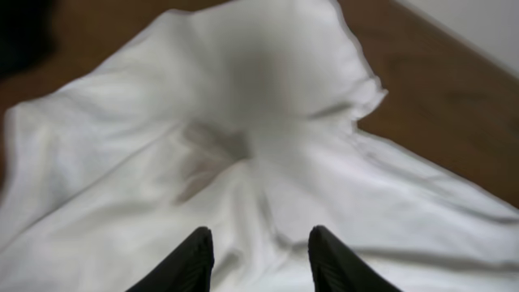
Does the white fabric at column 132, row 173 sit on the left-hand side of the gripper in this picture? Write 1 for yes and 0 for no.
1
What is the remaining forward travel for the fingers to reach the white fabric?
10.7 cm more.
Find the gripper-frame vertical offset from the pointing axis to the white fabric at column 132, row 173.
You'd move 3.9 cm down.
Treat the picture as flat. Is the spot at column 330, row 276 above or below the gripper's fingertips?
In the picture, the spot at column 330, row 276 is below the gripper's fingertips.
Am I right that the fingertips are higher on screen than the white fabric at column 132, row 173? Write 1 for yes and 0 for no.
0.
